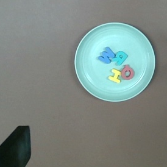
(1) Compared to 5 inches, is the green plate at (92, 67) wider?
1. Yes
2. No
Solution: 1. Yes
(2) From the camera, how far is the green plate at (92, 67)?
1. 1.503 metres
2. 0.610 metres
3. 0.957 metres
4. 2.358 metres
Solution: 2. 0.610 metres
